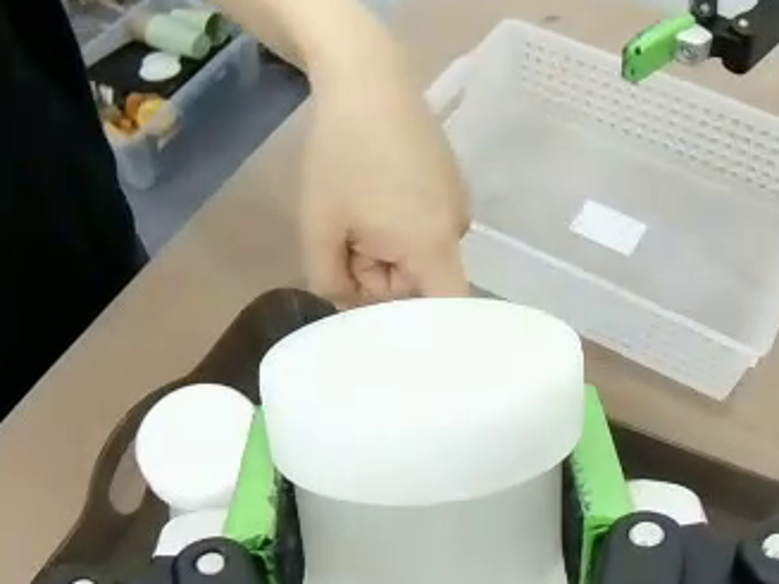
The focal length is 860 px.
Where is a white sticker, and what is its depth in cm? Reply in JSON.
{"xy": [601, 225], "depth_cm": 62.7}
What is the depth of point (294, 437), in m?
0.110
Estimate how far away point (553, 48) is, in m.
0.664
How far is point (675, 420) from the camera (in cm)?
51.6
